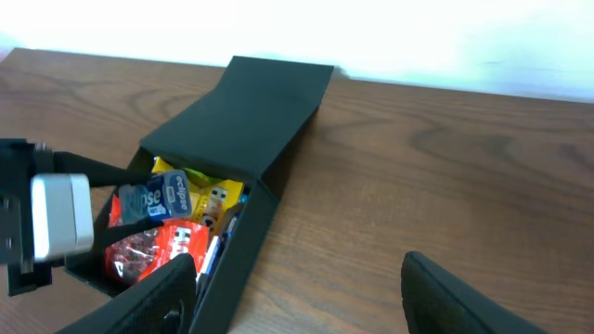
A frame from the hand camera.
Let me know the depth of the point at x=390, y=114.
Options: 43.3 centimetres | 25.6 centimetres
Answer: 43.3 centimetres
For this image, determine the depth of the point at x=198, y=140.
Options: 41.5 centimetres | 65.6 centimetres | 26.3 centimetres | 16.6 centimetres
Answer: 41.5 centimetres
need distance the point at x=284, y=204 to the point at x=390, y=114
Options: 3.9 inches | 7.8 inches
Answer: 7.8 inches
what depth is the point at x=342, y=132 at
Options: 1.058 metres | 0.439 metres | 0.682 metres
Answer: 0.439 metres
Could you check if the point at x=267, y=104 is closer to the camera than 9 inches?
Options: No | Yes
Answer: No
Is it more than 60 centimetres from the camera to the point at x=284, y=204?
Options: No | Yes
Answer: No
